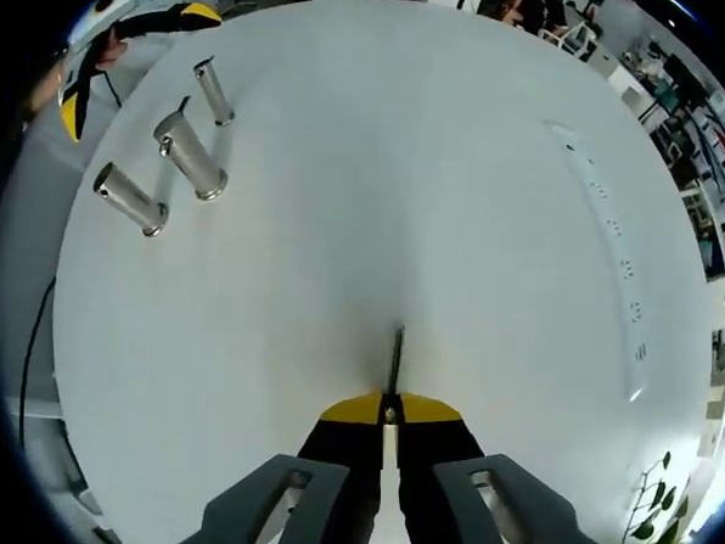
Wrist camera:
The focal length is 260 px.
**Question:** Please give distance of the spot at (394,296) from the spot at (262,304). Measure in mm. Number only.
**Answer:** 70

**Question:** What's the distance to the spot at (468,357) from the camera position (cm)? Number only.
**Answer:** 12.5

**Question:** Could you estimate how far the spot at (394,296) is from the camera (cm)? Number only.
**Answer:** 13.3

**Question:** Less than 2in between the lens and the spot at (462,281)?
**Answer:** no

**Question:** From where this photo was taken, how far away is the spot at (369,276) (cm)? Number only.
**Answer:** 13.5

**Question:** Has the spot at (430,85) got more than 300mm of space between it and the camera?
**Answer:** no

